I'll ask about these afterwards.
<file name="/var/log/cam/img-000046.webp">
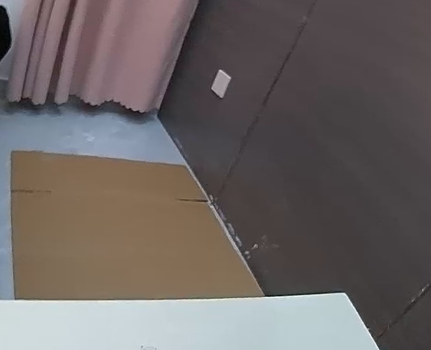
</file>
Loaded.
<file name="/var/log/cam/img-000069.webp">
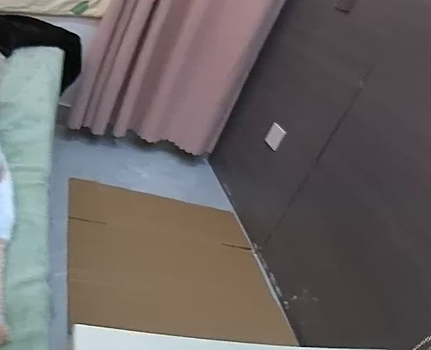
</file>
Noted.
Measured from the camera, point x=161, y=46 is 5 feet away.
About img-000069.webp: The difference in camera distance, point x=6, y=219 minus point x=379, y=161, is -2 feet.
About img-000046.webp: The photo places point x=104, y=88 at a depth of 5 feet.
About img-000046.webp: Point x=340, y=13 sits 3 feet from the camera.
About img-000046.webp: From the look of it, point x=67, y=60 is 5 feet from the camera.
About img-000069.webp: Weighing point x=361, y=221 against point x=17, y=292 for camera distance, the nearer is point x=17, y=292.
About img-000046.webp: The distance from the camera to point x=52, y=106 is 5 feet.
